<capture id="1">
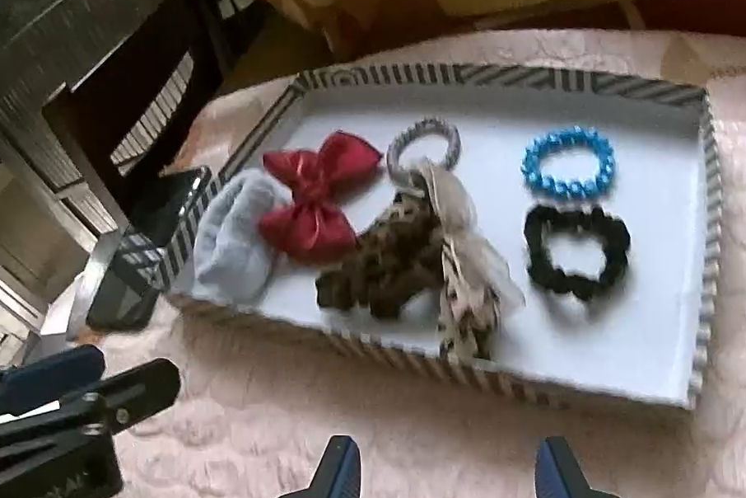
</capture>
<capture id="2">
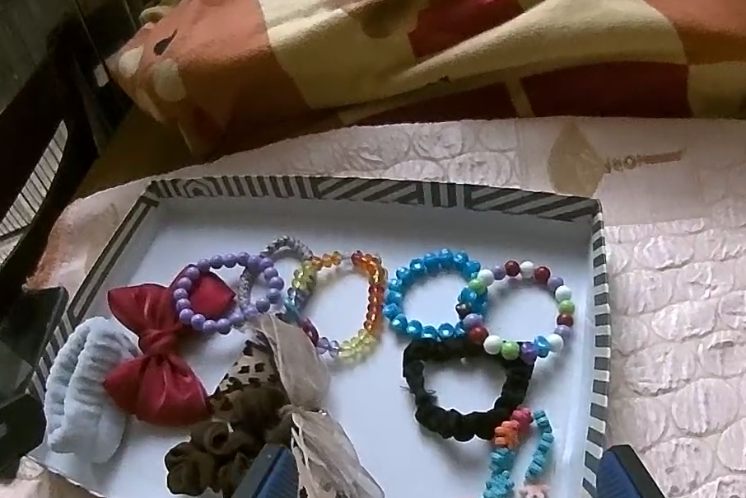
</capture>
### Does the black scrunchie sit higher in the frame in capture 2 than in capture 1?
no

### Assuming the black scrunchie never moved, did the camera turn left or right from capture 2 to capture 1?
left

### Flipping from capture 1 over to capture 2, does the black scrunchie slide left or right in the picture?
left

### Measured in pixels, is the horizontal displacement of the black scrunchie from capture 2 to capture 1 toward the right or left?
right

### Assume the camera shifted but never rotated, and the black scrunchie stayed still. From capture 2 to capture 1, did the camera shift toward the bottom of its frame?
yes

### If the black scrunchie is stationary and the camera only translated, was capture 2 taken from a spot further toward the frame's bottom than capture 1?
no

